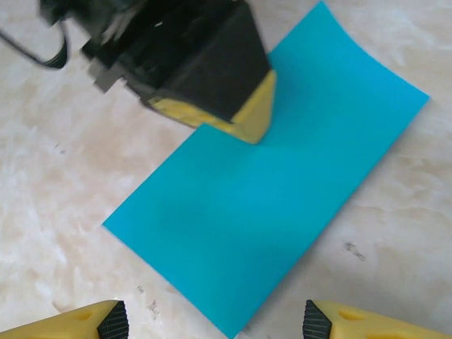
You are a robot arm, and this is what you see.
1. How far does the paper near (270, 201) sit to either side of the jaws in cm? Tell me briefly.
Estimate: 3.2 centimetres to the right.
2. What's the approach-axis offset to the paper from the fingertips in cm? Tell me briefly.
Around 9.3 centimetres to go.
